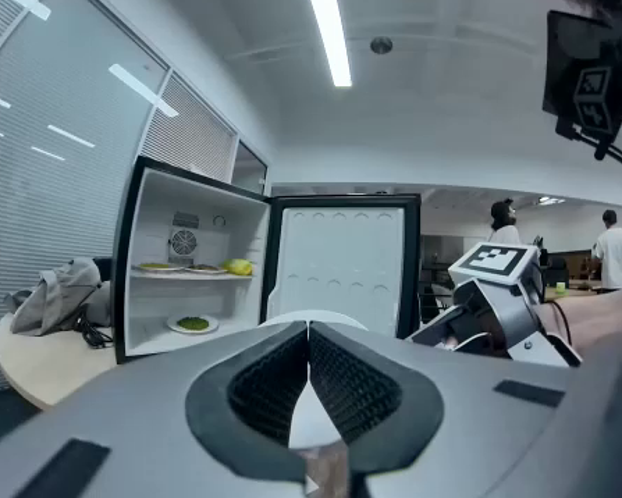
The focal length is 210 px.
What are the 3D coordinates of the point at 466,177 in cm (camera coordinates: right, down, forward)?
(214.6, -91.1, 239.7)

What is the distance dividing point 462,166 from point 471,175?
17.7 cm

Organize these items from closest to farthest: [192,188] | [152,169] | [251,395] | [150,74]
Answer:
[251,395], [152,169], [192,188], [150,74]

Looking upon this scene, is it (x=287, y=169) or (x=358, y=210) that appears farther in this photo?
(x=287, y=169)

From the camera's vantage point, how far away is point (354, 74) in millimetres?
2348

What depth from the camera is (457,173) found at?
7.974 ft

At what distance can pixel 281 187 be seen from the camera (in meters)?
3.325

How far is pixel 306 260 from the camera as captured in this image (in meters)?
0.596

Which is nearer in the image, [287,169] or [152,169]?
[152,169]

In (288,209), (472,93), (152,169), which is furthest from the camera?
(472,93)

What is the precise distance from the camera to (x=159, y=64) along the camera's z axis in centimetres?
106.7

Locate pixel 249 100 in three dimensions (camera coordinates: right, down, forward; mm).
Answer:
(-837, -1999, 2355)

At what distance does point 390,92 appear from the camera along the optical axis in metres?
2.614

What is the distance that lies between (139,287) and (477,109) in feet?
13.246

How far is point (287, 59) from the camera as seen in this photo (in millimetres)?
2145

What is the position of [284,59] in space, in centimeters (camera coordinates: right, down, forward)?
(-34.9, -256.1, 214.7)

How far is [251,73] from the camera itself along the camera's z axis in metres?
2.213

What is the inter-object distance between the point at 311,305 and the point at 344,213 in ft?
0.879

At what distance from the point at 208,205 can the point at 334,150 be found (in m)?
2.737

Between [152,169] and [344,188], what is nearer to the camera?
[152,169]

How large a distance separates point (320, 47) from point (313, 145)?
4.696 feet

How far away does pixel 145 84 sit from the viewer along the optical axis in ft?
3.400

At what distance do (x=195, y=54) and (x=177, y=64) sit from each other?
0.310 m
